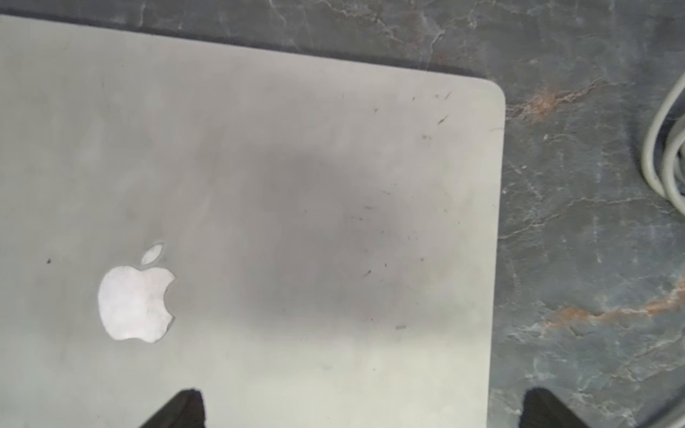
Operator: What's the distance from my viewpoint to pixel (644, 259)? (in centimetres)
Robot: 18.2
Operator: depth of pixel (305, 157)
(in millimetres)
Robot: 160
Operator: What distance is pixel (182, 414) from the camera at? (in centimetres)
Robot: 8.7
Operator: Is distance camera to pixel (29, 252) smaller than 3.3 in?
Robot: no
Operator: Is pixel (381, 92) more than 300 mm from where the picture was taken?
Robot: no
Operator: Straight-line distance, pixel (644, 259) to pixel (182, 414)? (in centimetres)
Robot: 21.6
